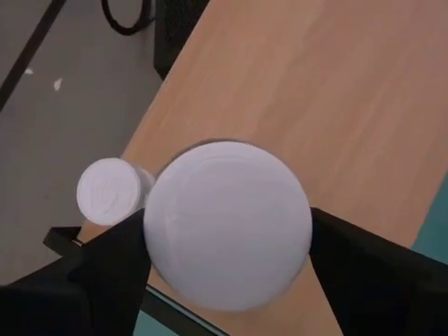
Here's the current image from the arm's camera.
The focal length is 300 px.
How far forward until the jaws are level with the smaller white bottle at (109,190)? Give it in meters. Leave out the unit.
0.030

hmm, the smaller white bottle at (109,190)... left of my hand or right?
left

